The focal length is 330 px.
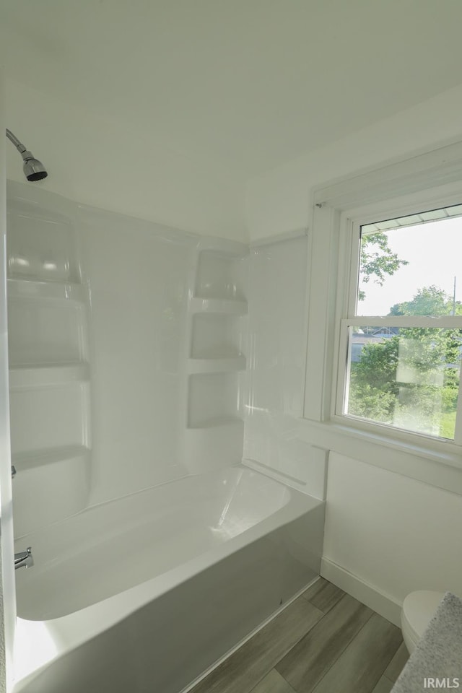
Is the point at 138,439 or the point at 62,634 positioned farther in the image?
the point at 138,439

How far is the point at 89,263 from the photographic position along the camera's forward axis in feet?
5.50

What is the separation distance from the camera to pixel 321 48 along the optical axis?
1.14 metres

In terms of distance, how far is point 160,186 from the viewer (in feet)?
6.12

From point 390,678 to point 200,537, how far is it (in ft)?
3.51

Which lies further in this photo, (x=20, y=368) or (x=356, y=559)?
(x=356, y=559)

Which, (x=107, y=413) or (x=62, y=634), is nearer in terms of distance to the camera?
(x=62, y=634)

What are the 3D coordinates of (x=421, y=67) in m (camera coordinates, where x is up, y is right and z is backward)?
(1.03, 0.71, -1.21)

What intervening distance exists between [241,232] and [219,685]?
7.62 feet

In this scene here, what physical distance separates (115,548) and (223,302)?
1.53 meters

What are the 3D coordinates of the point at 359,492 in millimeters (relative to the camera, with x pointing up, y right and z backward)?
(-759, 669, -1689)

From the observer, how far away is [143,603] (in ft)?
3.60

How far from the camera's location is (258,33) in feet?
3.59

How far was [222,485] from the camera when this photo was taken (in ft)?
7.14

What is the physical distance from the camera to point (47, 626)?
1015mm

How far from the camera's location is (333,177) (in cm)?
172

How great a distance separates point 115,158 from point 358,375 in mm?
1731

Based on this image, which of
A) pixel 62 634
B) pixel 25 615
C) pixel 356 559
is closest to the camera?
pixel 62 634

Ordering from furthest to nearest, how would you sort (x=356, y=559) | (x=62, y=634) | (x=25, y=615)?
(x=356, y=559) → (x=25, y=615) → (x=62, y=634)

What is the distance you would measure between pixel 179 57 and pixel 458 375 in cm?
172

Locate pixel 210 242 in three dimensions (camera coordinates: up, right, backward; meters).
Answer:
(0.66, -0.13, -2.04)

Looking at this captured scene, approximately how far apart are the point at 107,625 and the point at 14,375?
40.2 inches

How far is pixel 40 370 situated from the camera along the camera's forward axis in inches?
58.6
